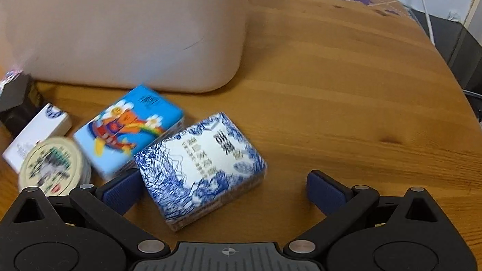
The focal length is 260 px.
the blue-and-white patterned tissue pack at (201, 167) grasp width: 6.4 cm
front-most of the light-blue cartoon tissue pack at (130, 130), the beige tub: the beige tub
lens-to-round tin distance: 13.1 cm
